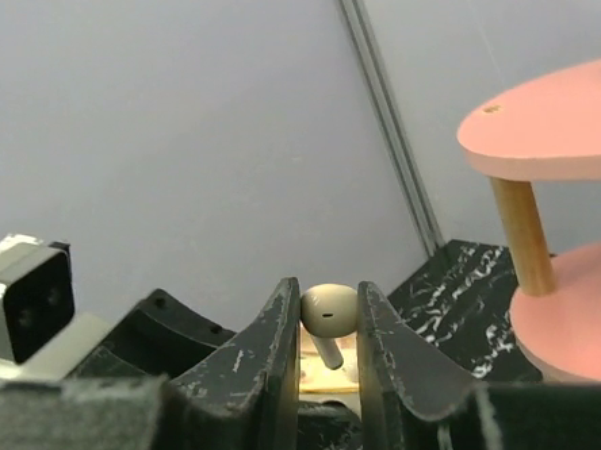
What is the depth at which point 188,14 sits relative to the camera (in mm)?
703

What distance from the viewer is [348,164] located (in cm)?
87.5

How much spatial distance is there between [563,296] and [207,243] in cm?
47.7

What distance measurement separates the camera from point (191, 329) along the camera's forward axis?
26.9 cm

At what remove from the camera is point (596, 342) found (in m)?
0.367

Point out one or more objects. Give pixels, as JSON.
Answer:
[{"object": "case", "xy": [310, 370]}]

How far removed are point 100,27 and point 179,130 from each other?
151 mm

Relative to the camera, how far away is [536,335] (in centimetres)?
39.8

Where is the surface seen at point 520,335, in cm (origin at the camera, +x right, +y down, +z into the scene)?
(17.3, 8.7, 40.6)

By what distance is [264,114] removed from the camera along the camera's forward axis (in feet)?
2.560

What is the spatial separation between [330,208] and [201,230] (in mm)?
225

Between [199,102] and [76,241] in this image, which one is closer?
[76,241]

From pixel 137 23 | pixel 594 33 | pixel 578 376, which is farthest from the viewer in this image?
pixel 137 23

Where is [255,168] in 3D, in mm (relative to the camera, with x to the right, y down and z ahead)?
(-65, -83, 780)

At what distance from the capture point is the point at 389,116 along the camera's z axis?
888mm

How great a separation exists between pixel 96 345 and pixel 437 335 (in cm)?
58.5

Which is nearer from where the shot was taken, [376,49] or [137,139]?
[137,139]

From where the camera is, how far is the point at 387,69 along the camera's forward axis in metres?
0.861
